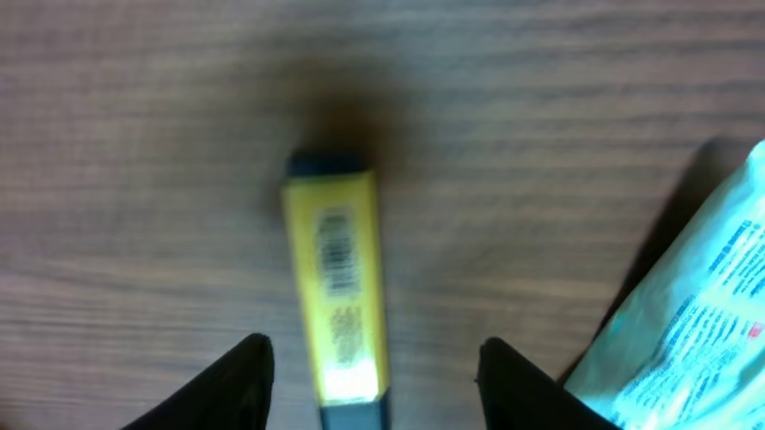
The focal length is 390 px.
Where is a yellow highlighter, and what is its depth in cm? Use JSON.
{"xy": [330, 198], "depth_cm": 10.4}
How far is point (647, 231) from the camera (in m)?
0.133
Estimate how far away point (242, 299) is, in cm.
13.5
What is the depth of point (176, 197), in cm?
12.4
